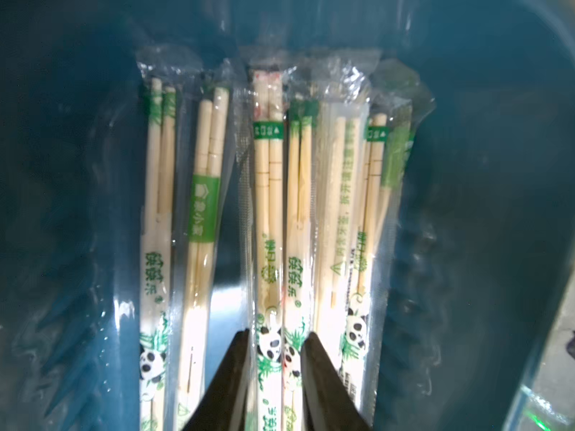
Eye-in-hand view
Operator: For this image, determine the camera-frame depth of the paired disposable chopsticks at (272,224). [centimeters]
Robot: 9.7 centimeters
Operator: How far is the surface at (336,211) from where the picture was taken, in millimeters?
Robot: 102 millimeters
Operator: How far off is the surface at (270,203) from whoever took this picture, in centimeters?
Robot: 9.5 centimeters
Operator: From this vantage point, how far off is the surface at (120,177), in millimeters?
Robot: 91 millimeters
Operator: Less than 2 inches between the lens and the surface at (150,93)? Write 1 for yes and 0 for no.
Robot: 0
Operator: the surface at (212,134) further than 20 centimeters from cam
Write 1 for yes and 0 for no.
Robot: 0
